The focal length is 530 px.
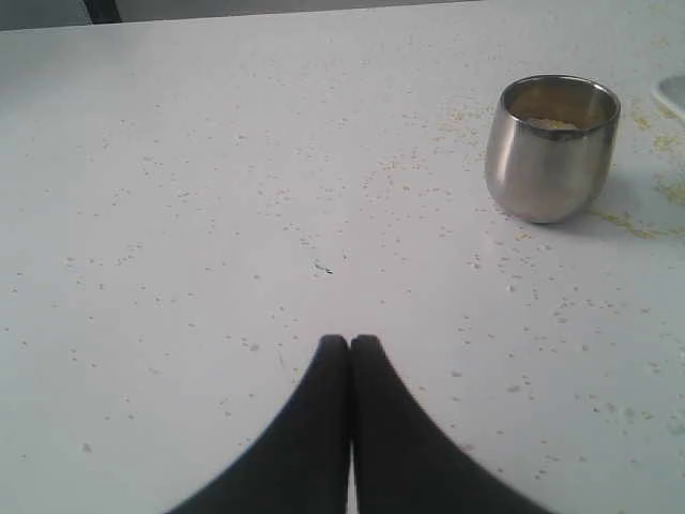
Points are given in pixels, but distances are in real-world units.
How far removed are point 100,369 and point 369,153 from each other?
0.808 feet

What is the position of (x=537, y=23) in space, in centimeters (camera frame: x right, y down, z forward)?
(21.5, -23.0, 58.2)

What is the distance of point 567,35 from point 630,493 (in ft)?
1.53

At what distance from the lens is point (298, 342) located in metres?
0.29

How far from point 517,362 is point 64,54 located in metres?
0.60

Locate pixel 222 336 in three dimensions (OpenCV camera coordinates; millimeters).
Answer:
(-67, 58, 298)

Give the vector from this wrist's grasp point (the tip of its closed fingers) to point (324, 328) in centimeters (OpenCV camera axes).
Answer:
(-1.1, 2.2, 17.8)

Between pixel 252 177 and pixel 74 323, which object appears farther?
pixel 252 177

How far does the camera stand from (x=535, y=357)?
275mm

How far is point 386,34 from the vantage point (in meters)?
0.59

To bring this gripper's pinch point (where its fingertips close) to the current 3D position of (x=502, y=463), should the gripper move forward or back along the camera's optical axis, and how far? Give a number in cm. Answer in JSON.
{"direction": "forward", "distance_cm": 11.7}

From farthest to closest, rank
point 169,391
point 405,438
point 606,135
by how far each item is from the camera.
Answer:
point 606,135
point 169,391
point 405,438

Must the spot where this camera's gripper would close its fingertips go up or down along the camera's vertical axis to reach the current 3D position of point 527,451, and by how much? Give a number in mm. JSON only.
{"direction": "down", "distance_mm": 66}

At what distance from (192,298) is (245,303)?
0.03m

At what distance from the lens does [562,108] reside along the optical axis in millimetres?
350

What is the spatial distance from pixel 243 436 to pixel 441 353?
0.356ft

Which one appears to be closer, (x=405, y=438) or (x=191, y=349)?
(x=405, y=438)

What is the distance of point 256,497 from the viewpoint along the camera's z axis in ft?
0.20

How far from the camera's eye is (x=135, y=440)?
0.26 meters

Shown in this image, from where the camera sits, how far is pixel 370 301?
310 mm

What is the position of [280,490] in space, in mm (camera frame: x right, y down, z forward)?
(-7, 31, 63)

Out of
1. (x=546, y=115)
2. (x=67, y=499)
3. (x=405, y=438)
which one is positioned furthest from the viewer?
(x=546, y=115)

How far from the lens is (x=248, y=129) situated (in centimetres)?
46.3

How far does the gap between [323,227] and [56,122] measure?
303mm

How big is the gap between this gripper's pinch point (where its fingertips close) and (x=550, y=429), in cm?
16.9

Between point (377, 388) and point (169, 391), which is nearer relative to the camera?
point (377, 388)

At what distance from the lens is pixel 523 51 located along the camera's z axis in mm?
535
